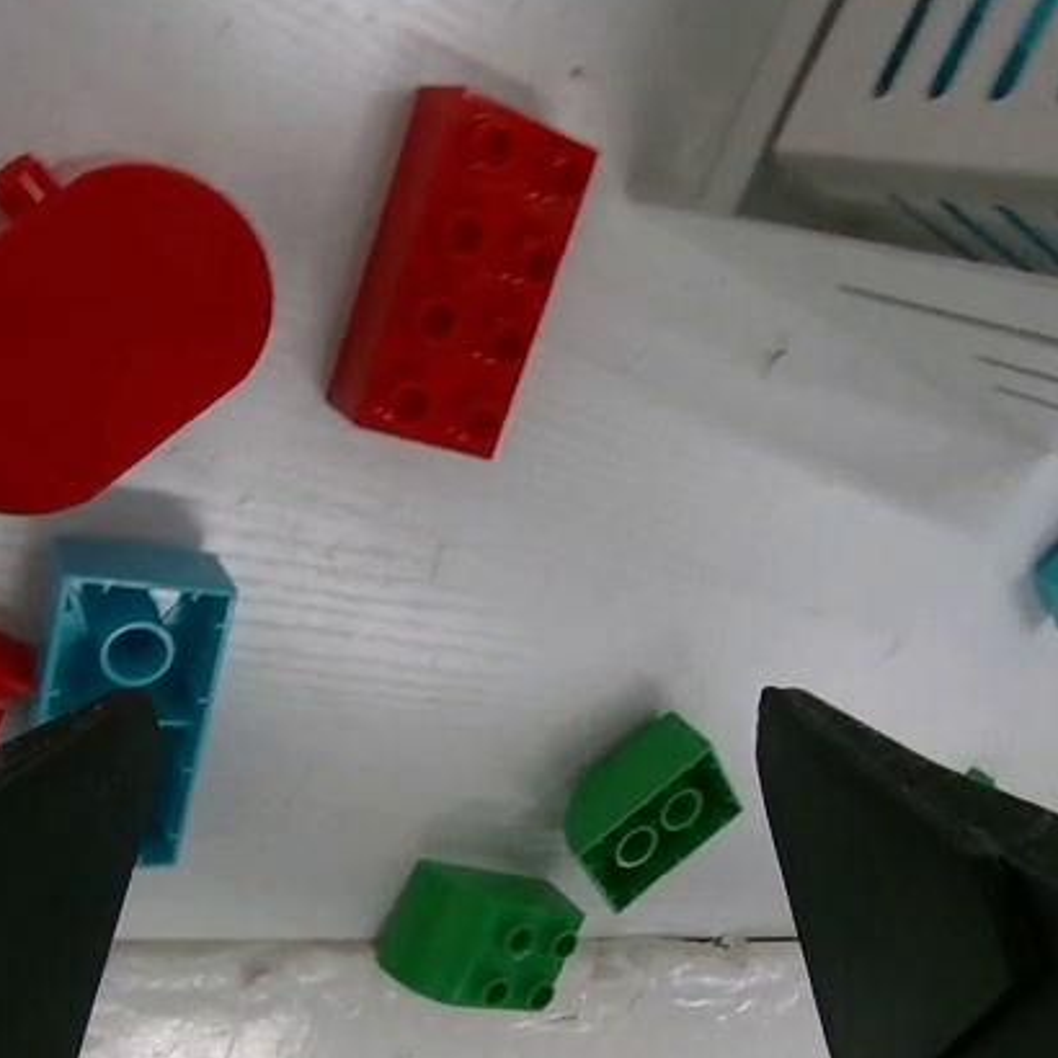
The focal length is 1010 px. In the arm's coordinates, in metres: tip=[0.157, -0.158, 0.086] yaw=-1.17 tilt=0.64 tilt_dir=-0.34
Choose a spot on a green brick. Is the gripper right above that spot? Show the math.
Green brick: at (656, 798)
Going straight down, the gripper lands at: (291, 535)
Gap right in the picture ≈ 0.090 m
Gap up in the picture ≈ -0.089 m
Picture right, in the arm's axes = (cos(yaw), sin(yaw)) = (cos(-1.17), sin(-1.17)) = (0.390, -0.921)
Picture up, in the arm's axes = (-sin(yaw), cos(yaw)) = (0.921, 0.390)
Move = gap right * picture right + gap up * picture up = 0.090 * (0.390, -0.921) + (-0.089) * (0.921, 0.390) = (-0.047, -0.118) m
Goal = tip + move = (0.157, -0.158) + (-0.047, -0.118) = (0.110, -0.276) m
Distance to move = sqrt((-0.047)^2 + (-0.118)^2) = 0.127 m
Lined up (within 0.02 m)? 0.127 >= 0.02, so no
